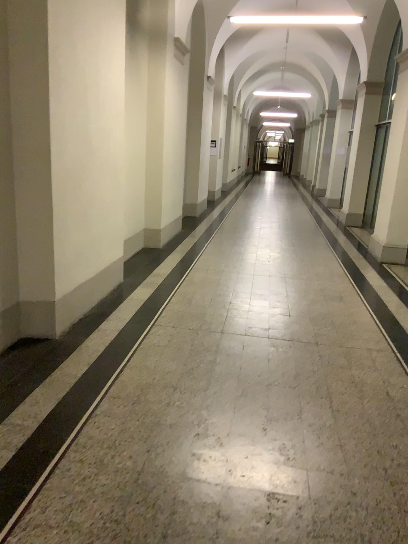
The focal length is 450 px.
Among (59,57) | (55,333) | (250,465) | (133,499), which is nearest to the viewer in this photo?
(133,499)

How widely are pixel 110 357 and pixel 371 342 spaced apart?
7.22ft

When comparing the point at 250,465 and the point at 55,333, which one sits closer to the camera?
the point at 250,465

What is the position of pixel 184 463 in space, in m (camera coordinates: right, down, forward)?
(-0.09, 0.98, 2.25)

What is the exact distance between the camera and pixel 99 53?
13.0 feet

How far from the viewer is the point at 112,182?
470 centimetres

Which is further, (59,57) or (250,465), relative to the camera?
(59,57)

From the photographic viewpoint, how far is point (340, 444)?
8.14 ft

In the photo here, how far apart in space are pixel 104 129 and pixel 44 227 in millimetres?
1393

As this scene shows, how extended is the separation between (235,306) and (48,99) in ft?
8.21

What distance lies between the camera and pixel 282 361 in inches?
135

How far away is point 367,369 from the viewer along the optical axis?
11.1 ft

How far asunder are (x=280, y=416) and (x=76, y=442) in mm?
1176

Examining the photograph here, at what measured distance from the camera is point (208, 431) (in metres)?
2.52

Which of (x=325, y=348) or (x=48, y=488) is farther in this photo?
(x=325, y=348)

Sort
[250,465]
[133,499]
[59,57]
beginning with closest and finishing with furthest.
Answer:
[133,499], [250,465], [59,57]

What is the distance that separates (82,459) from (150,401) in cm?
62

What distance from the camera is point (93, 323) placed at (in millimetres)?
3945

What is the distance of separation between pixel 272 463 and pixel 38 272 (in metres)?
2.17

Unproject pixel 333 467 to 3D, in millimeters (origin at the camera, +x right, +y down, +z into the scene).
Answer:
(660, 1020, 2291)

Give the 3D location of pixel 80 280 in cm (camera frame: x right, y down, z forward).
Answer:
(-111, 13, 409)

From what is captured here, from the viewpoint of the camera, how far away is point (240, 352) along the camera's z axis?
3.53 metres

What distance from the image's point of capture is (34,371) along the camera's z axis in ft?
9.94
